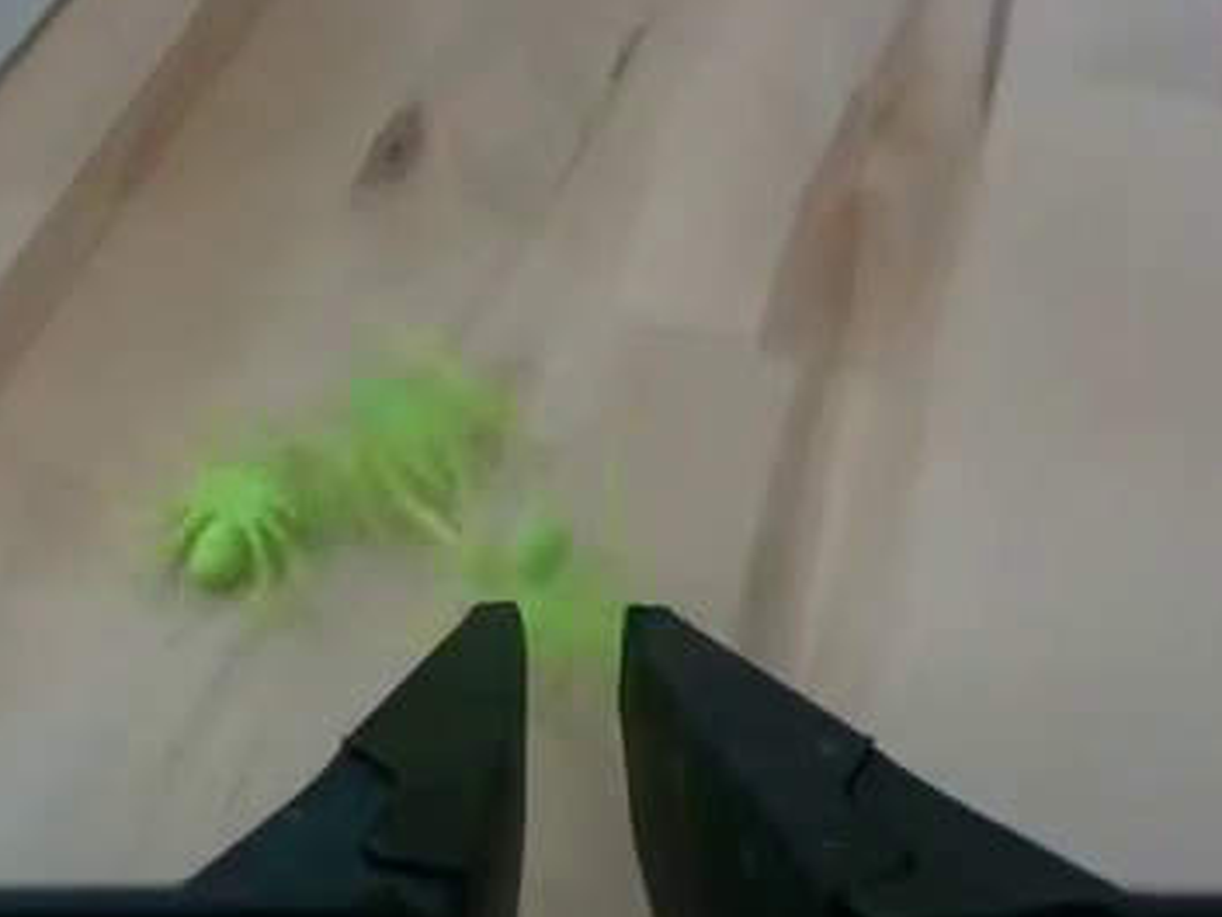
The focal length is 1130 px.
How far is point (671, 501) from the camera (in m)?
0.125
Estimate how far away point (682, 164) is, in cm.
15.0
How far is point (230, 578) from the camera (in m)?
0.127
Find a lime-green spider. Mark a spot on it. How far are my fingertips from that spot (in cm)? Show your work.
Where the fingertips would meet: pixel (576, 655), depth ≈ 11.0 cm
Lime-green spider: pixel (234, 519), depth ≈ 13.0 cm
Forward = object depth − fingertip depth = 13.0 − 11.0 = 2.0 cm
Right of the fingertips ≈ -3.8 cm
Down from the fingertips ≈ -1.2 cm
Straight-line distance = √(forward² + right² + down²) = √(2.0² + (-3.8)² + (-1.2)²) = 4.5 cm
